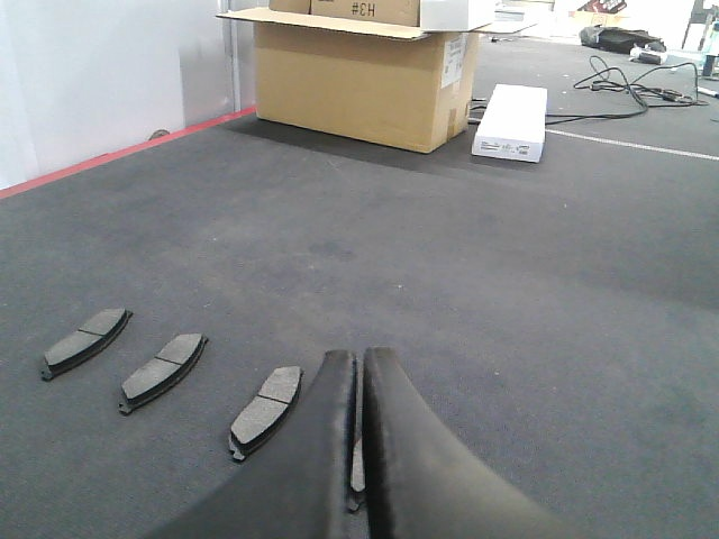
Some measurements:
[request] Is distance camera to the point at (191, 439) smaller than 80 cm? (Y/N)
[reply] Y
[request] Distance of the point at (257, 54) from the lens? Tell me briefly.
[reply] 127.4 cm from the camera.
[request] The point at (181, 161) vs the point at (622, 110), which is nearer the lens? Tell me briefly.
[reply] The point at (181, 161), I think.
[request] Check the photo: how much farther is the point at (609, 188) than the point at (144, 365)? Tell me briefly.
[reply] Just about 51.2 cm.
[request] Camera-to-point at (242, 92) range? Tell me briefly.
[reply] Maybe 145.6 cm.
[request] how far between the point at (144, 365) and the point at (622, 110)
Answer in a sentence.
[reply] That's roughly 154.2 cm.
